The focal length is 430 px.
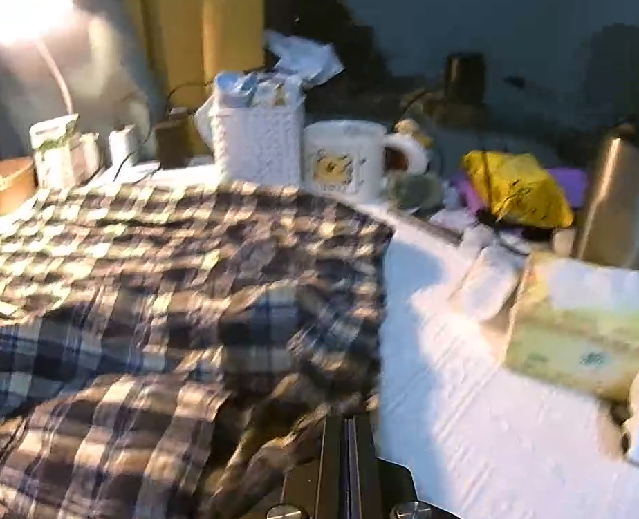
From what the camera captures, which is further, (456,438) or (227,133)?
(227,133)

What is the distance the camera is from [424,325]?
11.82 inches

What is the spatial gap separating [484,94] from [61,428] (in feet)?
2.087

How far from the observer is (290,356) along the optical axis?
0.745 ft

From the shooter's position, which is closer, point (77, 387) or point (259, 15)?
point (77, 387)

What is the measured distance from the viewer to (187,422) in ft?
0.623

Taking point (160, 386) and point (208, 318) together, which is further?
point (208, 318)

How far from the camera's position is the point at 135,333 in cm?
25.2

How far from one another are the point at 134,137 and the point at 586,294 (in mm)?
571

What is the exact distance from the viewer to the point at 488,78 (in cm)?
55.7

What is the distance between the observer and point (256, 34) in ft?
1.566

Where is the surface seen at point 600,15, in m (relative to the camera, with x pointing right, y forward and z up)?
(0.431, 0.489, 0.414)

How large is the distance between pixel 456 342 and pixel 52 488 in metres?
0.265

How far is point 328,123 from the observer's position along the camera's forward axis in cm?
51.5

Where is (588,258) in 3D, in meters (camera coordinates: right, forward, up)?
(0.216, 0.296, 0.007)

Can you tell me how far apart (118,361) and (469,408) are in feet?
0.707

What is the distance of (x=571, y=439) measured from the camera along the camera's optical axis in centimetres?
20.3

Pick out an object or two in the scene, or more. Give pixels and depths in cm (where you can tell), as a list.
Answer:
- tissue box [590,326]: 21.5 cm
- mug [348,160]: 46.6 cm
- white basket [258,142]: 46.2 cm
- pants [105,332]
- steel bottle [632,200]: 24.7 cm
